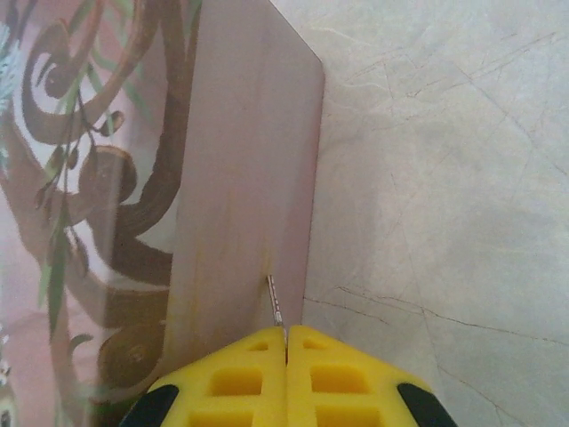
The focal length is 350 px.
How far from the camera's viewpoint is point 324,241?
0.434ft

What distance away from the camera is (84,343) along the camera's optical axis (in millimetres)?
60

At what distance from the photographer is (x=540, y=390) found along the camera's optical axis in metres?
0.097

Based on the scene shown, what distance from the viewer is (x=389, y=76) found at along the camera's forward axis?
125 millimetres

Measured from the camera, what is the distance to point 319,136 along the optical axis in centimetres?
13.7

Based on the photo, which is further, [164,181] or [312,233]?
[312,233]

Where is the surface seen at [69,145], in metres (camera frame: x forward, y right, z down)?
(0.067, -0.041, -0.013)

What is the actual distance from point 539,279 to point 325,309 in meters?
0.067

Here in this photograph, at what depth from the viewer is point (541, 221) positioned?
9.9 centimetres

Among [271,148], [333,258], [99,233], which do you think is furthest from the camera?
[333,258]

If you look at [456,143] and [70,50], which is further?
[456,143]

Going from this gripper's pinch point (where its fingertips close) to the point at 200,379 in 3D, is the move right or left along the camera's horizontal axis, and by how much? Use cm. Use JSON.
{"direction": "left", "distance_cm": 1.7}

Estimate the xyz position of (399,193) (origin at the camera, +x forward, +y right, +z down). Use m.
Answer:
(0.120, 0.041, -0.007)

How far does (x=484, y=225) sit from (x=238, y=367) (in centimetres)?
8.4

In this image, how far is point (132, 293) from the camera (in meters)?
0.063

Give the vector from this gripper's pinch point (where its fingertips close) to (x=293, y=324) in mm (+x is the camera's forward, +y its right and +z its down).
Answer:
(35, 3, 5)

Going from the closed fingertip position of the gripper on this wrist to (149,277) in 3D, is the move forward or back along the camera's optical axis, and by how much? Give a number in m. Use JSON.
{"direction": "back", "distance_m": 0.026}

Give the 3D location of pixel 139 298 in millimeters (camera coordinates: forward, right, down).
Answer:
(64, -26, 15)

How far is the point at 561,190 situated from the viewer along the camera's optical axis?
0.098 meters

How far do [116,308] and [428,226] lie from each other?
0.313ft

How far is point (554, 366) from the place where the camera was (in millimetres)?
96

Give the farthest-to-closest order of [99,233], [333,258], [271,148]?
[333,258], [271,148], [99,233]

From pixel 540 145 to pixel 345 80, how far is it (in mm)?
68

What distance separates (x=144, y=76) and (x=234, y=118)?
2.7 centimetres

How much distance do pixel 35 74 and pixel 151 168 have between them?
0.038 meters

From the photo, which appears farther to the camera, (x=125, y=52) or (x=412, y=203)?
(x=412, y=203)

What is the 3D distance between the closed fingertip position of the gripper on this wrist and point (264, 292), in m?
0.018
